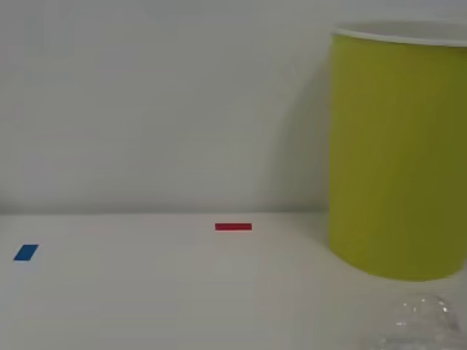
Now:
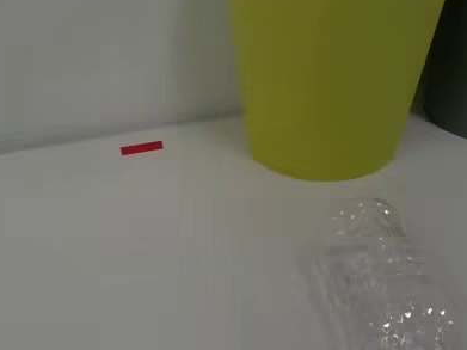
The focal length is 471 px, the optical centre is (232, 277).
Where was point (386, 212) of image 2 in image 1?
[445, 309]
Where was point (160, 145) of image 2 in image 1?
[249, 226]
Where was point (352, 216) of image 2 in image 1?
[414, 309]
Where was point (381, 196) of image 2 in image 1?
[442, 296]
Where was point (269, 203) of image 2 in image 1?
[339, 287]
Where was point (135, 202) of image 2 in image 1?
[223, 268]
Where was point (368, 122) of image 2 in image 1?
[437, 231]
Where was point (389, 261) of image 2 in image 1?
out of view
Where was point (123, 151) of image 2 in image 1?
[219, 226]
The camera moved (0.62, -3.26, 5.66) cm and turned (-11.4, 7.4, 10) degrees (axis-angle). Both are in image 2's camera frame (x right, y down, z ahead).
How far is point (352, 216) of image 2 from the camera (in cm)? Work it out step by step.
In image 1: (414, 309)
Lens distortion: small
With the camera's turn undone = (414, 309) rotated by (11.4, -7.4, -10) degrees = (344, 190)
Disparity in y = 190 - 216 = -26 px
Pixels from centre = 190 - 277 = -87 px
Depth = (focal length · move down - pixels from centre · move ahead) / disparity = (471 · (-3.26) - (-87) · 5.66) / (-26) = (-1535.46 - (-492.42)) / (-26) = -1043.04 / (-26) = 40.1 cm
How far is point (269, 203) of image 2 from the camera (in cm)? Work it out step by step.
In image 1: (339, 287)
Lens distortion: small
With the camera's turn undone = (339, 287) rotated by (11.4, -7.4, -10) degrees = (270, 180)
Disparity in y = 180 - 203 = -23 px
Pixels from centre = 180 - 277 = -97 px
Depth = (focal length · move down - pixels from centre · move ahead) / disparity = (471 · (-3.26) - (-97) · 5.66) / (-23) = (-1535.46 - (-549.02)) / (-23) = -986.44 / (-23) = 42.9 cm
